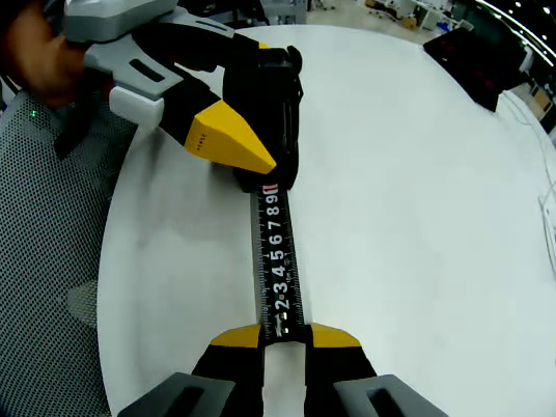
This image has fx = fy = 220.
**Question:** Camera-to-squat black plastic tape measure at <268, 87> range?
1: 4.6 inches
2: 9.2 inches
**Answer:** 1

**Question:** i need the depth for the narrow dark blade at <275, 252>
1: 4.8 inches
2: 2.9 inches
3: 7.8 inches
**Answer:** 1

**Question:** Judging from the image, how far is the narrow dark blade at <275, 252> from the squat black plastic tape measure at <268, 87>?
1: 3.8 inches
2: 7.1 inches
**Answer:** 1

**Question:** So how far away from us is point <383, 89> in this picture?
1: 15.3 inches
2: 5.2 inches
3: 26.3 inches
4: 8.9 inches
**Answer:** 4

**Question:** Estimate the camera's range to point <133, 274>.
1: 44.0 inches
2: 11.1 inches
3: 22.1 inches
4: 5.5 inches
**Answer:** 4

**Question:** Along the viewing direction, how far away is point <448, 213>?
1: 2.8 inches
2: 6.1 inches
**Answer:** 2

